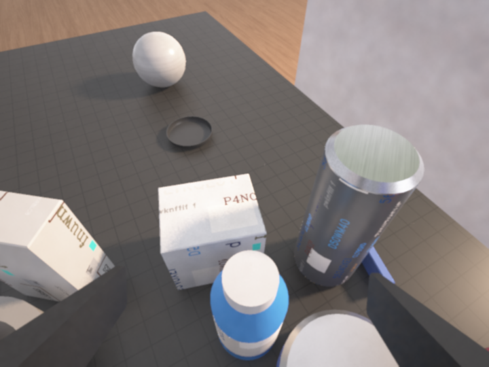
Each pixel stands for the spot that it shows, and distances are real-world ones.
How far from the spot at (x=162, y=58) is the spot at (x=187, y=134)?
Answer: 111 mm
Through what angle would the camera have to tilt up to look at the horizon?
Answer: 50 degrees
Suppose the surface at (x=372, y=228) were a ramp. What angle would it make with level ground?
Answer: 90 degrees
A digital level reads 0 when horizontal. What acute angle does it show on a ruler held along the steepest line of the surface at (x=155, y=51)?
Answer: 47 degrees
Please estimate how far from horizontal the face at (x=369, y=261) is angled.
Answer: 89 degrees
